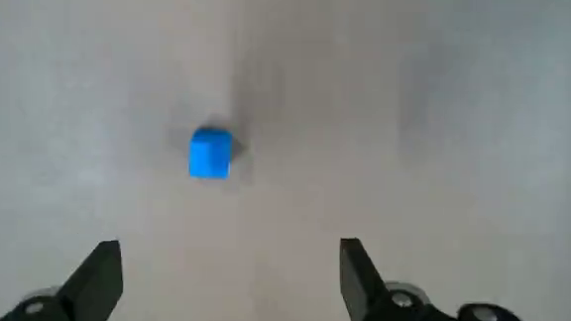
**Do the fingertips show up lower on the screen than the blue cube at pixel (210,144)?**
yes

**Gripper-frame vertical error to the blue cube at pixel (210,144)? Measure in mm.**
33 millimetres up

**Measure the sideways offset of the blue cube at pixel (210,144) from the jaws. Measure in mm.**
14 millimetres to the left

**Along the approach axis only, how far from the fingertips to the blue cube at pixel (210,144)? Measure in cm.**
4 centimetres

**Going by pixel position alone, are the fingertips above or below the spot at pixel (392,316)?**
above

